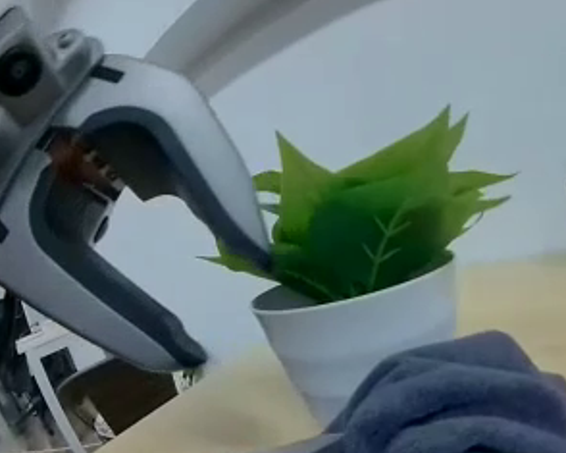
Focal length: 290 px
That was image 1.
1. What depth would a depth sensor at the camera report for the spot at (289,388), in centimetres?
24 cm.
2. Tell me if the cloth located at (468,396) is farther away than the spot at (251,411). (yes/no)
No.
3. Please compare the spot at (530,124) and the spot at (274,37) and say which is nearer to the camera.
The spot at (530,124).
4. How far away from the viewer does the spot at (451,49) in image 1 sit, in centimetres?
45 cm.
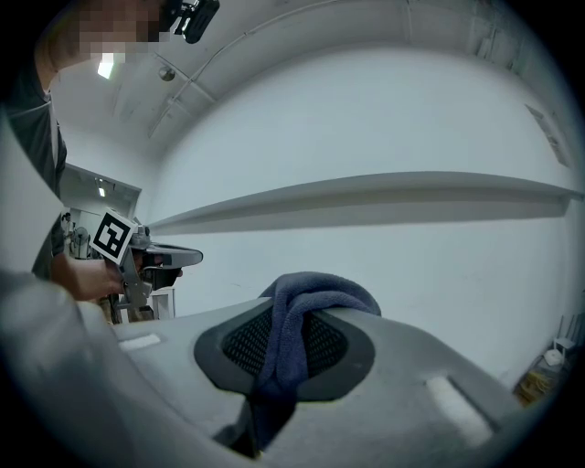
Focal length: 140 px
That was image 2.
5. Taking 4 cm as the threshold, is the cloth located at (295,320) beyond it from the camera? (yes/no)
Yes.
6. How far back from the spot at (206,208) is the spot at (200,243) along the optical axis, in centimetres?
16 cm.
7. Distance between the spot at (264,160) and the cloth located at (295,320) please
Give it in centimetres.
71 cm.
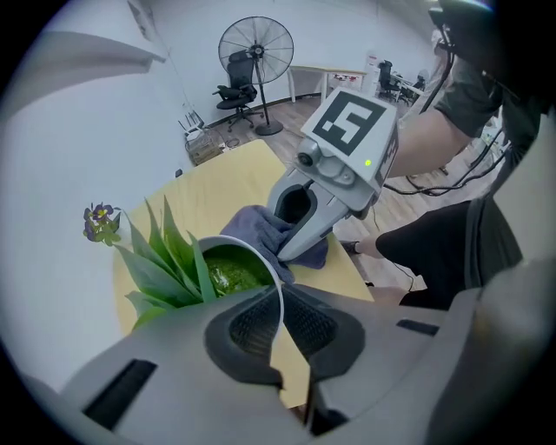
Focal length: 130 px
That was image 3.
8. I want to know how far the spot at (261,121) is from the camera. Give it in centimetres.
189 cm.
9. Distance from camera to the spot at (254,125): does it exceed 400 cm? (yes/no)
No.
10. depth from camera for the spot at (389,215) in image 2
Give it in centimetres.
52 cm.
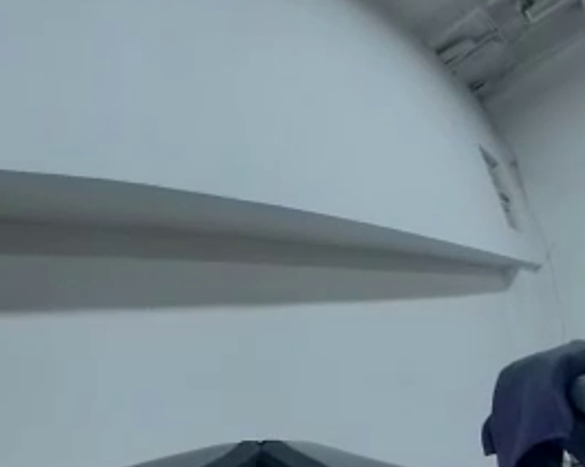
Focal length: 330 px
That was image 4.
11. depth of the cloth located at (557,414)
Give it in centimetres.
17 cm.
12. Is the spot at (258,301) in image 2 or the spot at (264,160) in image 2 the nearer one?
The spot at (258,301) in image 2.
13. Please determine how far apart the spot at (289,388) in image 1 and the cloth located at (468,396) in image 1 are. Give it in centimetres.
20 cm.
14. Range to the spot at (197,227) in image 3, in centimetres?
26 cm.
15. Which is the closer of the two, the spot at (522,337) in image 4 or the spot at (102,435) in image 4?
The spot at (102,435) in image 4.
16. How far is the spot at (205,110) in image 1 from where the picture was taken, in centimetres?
13 cm.
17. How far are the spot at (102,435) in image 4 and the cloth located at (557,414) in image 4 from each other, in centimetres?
55 cm.
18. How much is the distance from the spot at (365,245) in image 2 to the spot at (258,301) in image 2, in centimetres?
56 cm.
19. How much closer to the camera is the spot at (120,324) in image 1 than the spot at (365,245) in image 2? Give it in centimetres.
44 cm.
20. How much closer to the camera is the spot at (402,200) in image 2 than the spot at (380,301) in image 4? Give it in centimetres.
47 cm.
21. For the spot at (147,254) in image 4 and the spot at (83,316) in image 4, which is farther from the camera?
The spot at (147,254) in image 4.
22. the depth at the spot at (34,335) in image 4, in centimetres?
39 cm.
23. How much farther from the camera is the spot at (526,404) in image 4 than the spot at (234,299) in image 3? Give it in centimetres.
11 cm.
